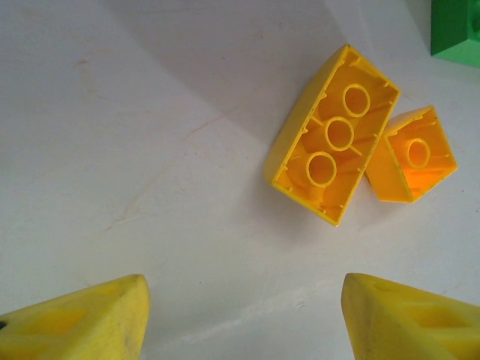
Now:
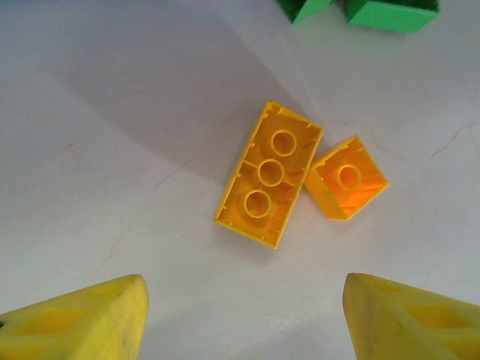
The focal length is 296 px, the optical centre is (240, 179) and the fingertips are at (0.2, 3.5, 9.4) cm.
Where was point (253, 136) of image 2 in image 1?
[325, 85]
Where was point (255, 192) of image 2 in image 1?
[320, 155]
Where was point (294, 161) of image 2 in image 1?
[359, 126]
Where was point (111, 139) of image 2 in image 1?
[137, 64]
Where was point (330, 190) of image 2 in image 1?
[400, 165]
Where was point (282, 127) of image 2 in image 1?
[356, 81]
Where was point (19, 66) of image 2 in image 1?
out of view
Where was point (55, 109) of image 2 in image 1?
[65, 9]
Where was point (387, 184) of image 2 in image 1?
[456, 167]
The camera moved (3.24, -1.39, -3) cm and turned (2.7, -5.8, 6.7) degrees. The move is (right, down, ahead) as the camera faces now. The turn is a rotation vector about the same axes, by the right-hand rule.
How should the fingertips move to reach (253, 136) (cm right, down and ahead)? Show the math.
Same point in image 1: (325, 85)
Lens distortion: small
Without the rotation = (325, 85) rotated by (-2.7, 5.8, -6.7) degrees = (346, 86)
Disparity in x = 346 - 253 = 93 px
Pixels from centre = 346 - 240 = 106 px
Depth = (focal length × move right - pixels from centre × move ahead) / disparity = (296 × 3.24 - 106 × (-3)) / 93 = (959.04 - (-318)) / 93 = 1277.04 / 93 = 13.7 cm
Right of the camera = (x - centre x) × depth / focal length = (253 - 240) × 13.7 / 296 = 0.6 cm
Down from the camera = (y - centre y) × depth / focal length = (136 - 179) × 13.7 / 296 = -2.0 cm
From the fingertips = (right, down, depth) - fingertips = (0.6, -2.0, 13.7) - (0.2, 3.5, 9.4) = (0.4, -5.5, 4.3) cm
Would closing now pinch that exact spot? no
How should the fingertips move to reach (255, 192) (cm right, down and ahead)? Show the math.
Same point in image 1: (320, 155)
Lens distortion: small
Without the rotation = (320, 155) rotated by (-2.7, 5.8, -6.7) degrees = (350, 157)
Disparity in x = 350 - 255 = 95 px
Pixels from centre = 350 - 240 = 110 px
Depth = (focal length × move right - pixels from centre × move ahead) / disparity = (296 × 3.24 - 110 × (-3)) / 95 = (959.04 - (-330)) / 95 = 1289.04 / 95 = 13.6 cm
Right of the camera = (x - centre x) × depth / focal length = (255 - 240) × 13.6 / 296 = 0.7 cm
Down from the camera = (y - centre y) × depth / focal length = (192 - 179) × 13.6 / 296 = 0.6 cm
From the fingertips = (right, down, depth) - fingertips = (0.7, 0.6, 13.6) - (0.2, 3.5, 9.4) = (0.5, -2.9, 4.2) cm
Would closing now pinch that exact spot? no
